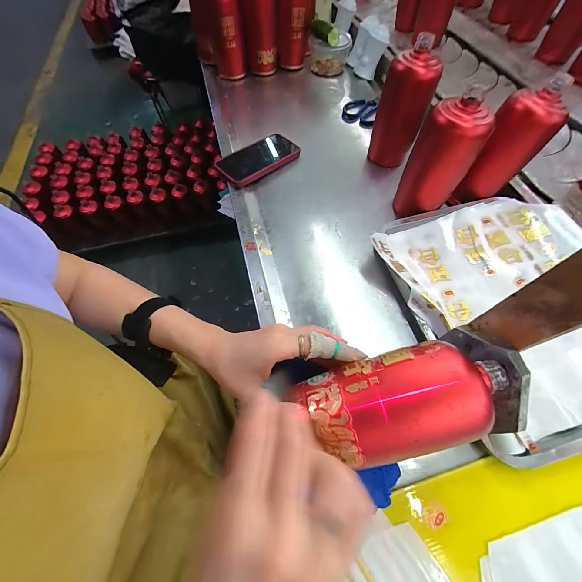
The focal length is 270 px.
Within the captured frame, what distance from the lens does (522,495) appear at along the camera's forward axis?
0.911ft

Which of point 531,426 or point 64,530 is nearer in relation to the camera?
point 64,530

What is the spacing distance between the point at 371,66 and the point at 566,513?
3.256ft

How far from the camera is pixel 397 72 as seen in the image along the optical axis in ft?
1.413

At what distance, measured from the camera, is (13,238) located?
22.7cm

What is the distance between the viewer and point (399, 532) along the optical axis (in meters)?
0.264

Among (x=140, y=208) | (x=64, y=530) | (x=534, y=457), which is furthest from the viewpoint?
(x=140, y=208)

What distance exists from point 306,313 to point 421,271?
18.9cm

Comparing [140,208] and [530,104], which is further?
[140,208]

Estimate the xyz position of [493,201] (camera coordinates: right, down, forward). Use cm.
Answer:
(34.1, -15.2, 45.8)

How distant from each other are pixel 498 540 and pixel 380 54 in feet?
3.324

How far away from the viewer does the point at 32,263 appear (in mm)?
238

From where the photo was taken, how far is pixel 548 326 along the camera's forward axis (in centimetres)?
19.9

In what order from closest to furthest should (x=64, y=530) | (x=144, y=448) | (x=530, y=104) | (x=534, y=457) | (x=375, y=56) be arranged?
(x=64, y=530) → (x=144, y=448) → (x=534, y=457) → (x=530, y=104) → (x=375, y=56)

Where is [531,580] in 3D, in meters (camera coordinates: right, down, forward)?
(0.220, 0.264, 0.247)

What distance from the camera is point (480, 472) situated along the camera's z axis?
28.9 cm

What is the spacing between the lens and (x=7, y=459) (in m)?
0.109

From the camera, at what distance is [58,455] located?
5.09 inches

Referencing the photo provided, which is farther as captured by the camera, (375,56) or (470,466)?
(375,56)

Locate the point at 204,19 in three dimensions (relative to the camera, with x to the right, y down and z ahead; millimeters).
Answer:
(-204, -638, 635)

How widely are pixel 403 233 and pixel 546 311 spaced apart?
0.873ft

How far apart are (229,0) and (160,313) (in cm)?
78.2

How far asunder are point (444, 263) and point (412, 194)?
129mm
